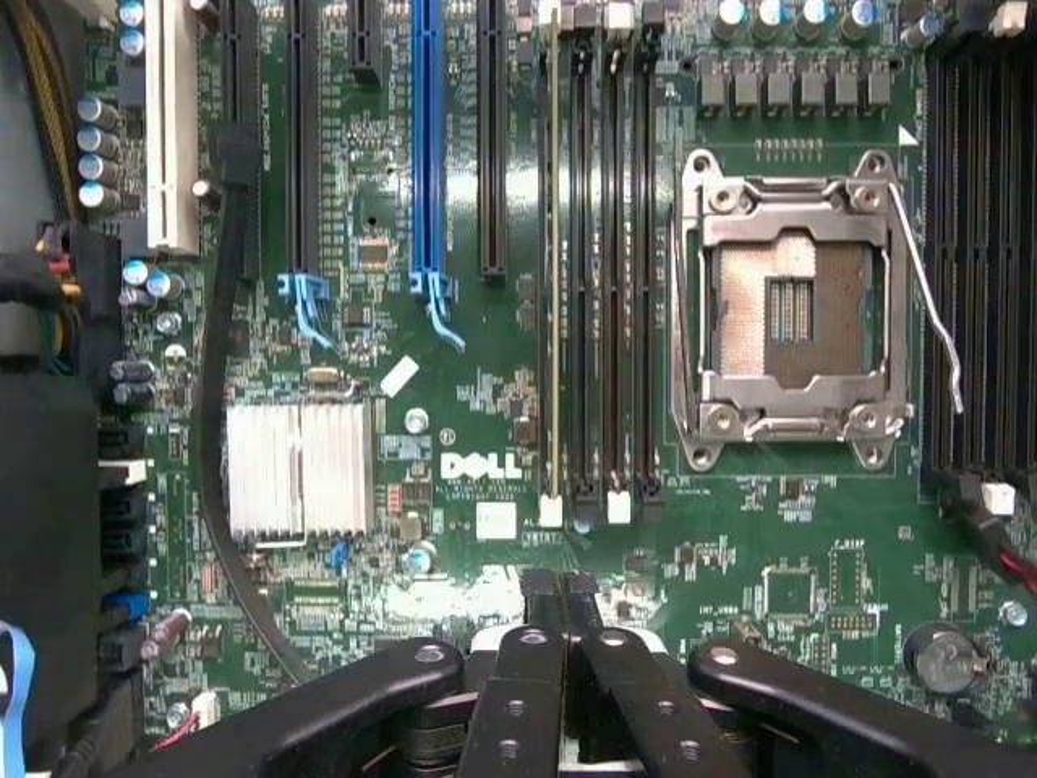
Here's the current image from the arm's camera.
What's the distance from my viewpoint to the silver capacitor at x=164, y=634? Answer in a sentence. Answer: It's about 8.1 in away.
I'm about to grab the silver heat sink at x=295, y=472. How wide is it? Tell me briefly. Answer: About 1.8 in.
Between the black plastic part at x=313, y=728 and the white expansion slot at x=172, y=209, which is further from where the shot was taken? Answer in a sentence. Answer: The white expansion slot lies farther out.
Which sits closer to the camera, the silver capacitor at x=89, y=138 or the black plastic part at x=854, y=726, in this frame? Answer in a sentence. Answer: It's the black plastic part.
